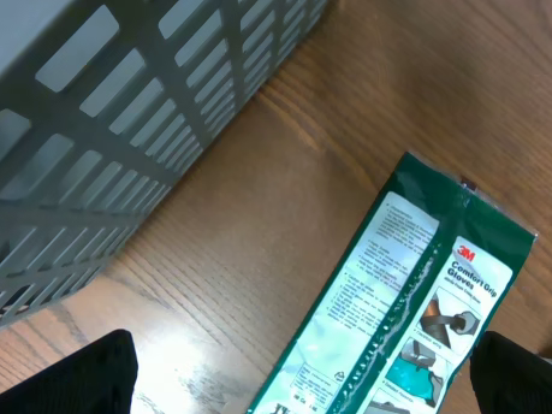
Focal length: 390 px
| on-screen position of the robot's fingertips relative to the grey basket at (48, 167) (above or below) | below |
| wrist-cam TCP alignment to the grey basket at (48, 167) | 8.3 cm left / 3.0 cm up |
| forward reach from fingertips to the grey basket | 5.1 cm |
